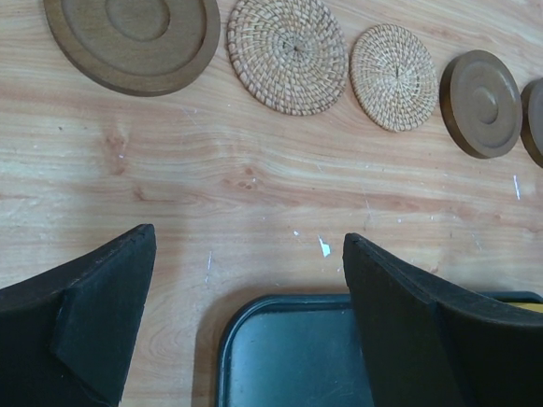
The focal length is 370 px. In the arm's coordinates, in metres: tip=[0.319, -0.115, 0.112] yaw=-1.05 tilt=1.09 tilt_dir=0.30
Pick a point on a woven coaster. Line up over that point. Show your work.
Woven coaster: at (286, 44)
Where the gripper would land: (189, 244)
Error right in the picture ~ 0.065 m
Error up in the picture ~ 0.154 m
Picture right, in the arm's axes = (cos(yaw), sin(yaw)) = (cos(-1.05), sin(-1.05)) = (0.498, -0.867)
Picture up, in the arm's axes = (-sin(yaw), cos(yaw)) = (0.867, 0.498)
Move = error right * picture right + error up * picture up = 0.065 * (0.498, -0.867) + 0.154 * (0.867, 0.498) = (0.166, 0.020) m
Goal = tip + move = (0.319, -0.115) + (0.166, 0.020) = (0.485, -0.095) m
Length of the move = sqrt(0.166**2 + 0.020**2) = 0.167 m
Already lined up (within 0.02 m)? 0.167 >= 0.02, so no
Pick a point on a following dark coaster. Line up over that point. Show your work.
Following dark coaster: at (479, 95)
Where the gripper would land: (189, 244)
Error right in the picture ~ 0.284 m
Error up in the picture ~ 0.155 m
Picture right, in the arm's axes = (cos(yaw), sin(yaw)) = (cos(-1.05), sin(-1.05)) = (0.498, -0.867)
Picture up, in the arm's axes = (-sin(yaw), cos(yaw)) = (0.867, 0.498)
Move = error right * picture right + error up * picture up = 0.284 * (0.498, -0.867) + 0.155 * (0.867, 0.498) = (0.276, -0.169) m
Goal = tip + move = (0.319, -0.115) + (0.276, -0.169) = (0.595, -0.284) m
Length of the move = sqrt(0.276**2 + (-0.169)**2) = 0.324 m
Already lined up (within 0.02 m)? 0.324 >= 0.02, so no
